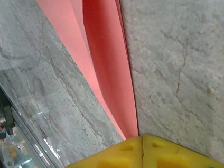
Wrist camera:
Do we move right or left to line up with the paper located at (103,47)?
left

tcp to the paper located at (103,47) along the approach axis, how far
16 millimetres

